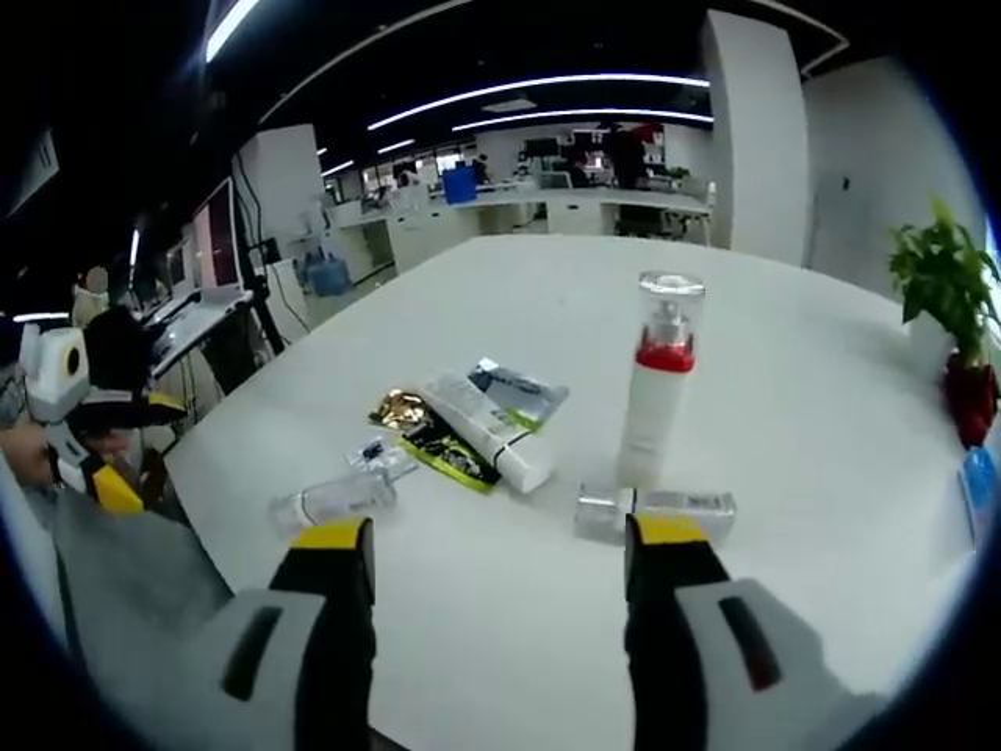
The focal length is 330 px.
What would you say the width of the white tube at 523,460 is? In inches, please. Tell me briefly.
The span of the white tube at 523,460 from edge to edge is 1.6 inches.
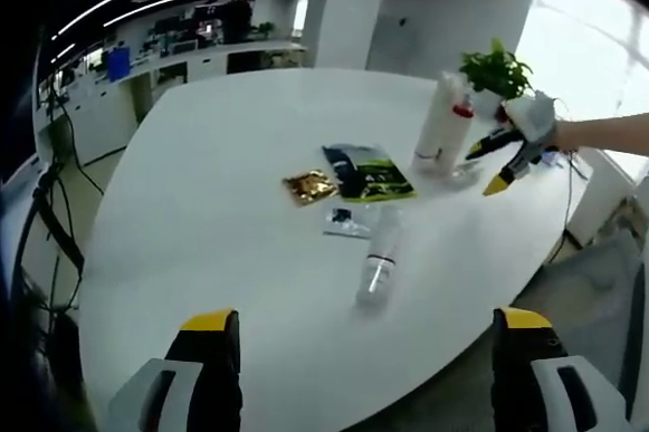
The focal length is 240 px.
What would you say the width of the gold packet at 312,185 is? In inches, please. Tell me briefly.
The span of the gold packet at 312,185 from edge to edge is 2.4 inches.
